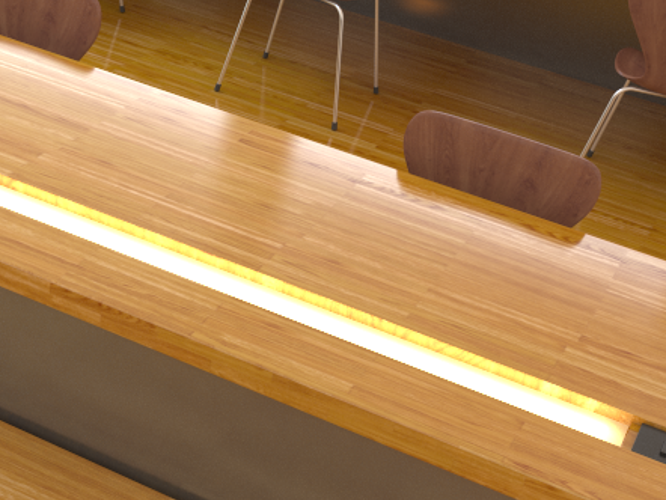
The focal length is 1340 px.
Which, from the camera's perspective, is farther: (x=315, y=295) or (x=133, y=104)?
(x=133, y=104)

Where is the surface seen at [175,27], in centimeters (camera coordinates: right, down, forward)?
(-55, -77, 468)

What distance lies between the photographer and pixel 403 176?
2589mm

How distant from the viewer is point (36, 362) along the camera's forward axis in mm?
2157

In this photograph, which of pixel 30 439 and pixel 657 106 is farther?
pixel 657 106

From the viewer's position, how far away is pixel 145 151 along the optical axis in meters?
2.49

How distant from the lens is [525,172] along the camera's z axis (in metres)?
2.63

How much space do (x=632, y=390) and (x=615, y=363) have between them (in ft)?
0.23

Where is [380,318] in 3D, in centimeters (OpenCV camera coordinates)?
(7, 11, 214)

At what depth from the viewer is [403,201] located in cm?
250

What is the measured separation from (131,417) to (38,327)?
8.3 inches

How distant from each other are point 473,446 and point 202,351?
42 cm

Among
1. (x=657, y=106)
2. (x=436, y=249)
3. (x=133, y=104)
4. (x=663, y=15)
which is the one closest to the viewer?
(x=436, y=249)

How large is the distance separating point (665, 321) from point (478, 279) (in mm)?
313

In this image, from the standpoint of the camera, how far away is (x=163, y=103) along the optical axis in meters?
2.69

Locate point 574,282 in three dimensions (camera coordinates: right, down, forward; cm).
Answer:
(41, 6, 235)

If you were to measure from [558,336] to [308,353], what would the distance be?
43 centimetres

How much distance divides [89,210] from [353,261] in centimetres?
46

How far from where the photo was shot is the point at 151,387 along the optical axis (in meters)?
2.08

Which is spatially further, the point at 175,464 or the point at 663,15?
the point at 663,15

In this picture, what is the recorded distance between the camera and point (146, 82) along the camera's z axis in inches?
167

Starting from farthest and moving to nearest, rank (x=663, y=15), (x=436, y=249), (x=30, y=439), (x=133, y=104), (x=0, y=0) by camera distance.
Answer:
1. (x=663, y=15)
2. (x=0, y=0)
3. (x=133, y=104)
4. (x=436, y=249)
5. (x=30, y=439)

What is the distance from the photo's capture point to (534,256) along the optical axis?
240 cm
